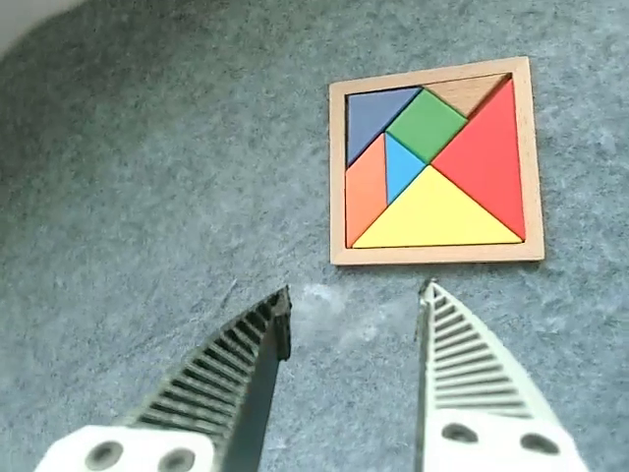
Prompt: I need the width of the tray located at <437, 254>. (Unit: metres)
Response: 0.119 metres wide.

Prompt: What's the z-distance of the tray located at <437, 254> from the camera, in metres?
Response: Approximately 0.256 metres.

